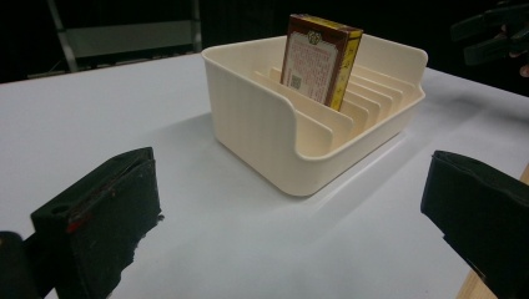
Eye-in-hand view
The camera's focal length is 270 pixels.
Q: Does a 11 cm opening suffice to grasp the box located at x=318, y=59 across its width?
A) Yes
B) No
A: A
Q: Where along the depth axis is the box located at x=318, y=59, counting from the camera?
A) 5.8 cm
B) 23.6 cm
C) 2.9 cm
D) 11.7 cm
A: B
